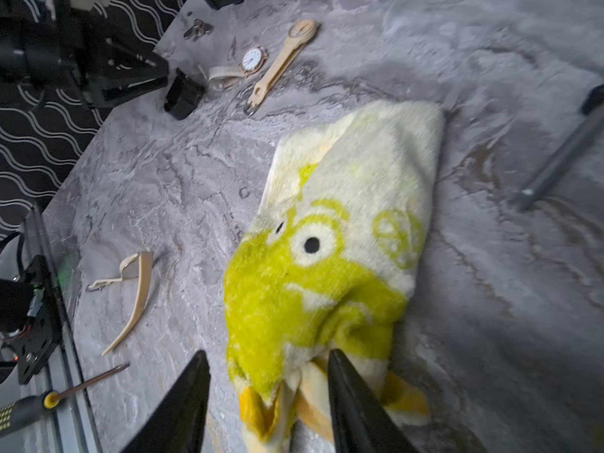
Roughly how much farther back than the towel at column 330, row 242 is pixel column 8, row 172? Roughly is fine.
31 cm.
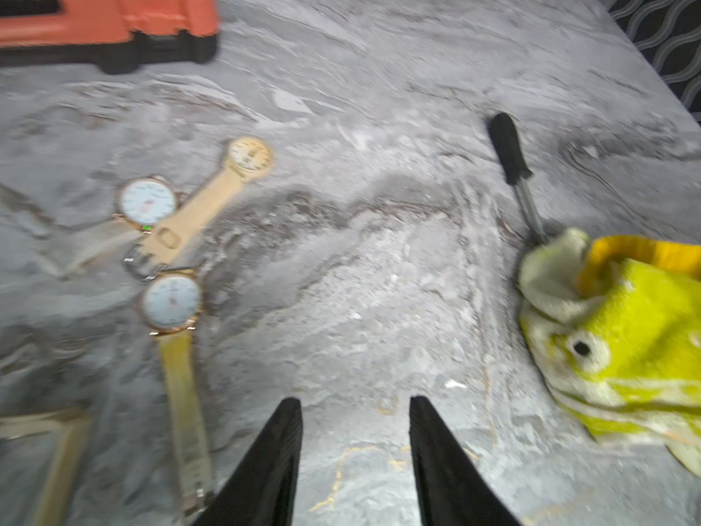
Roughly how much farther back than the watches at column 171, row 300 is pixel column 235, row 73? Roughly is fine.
8 cm.
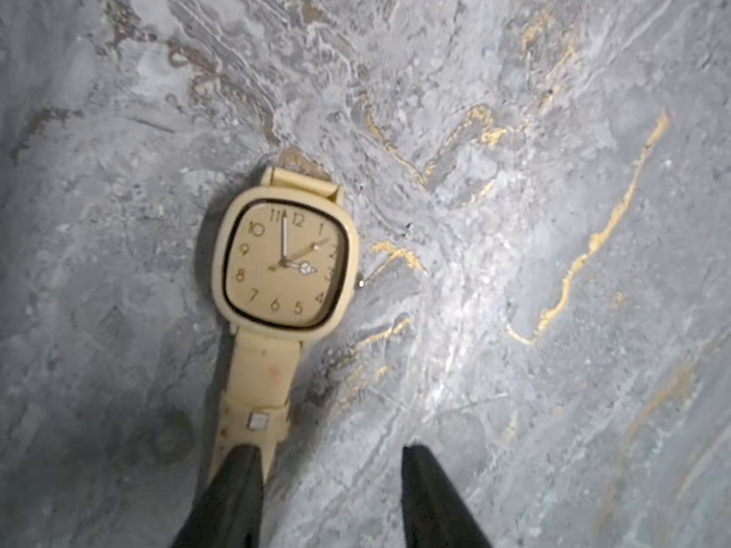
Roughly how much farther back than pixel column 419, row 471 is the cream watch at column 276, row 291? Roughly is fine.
2 cm.
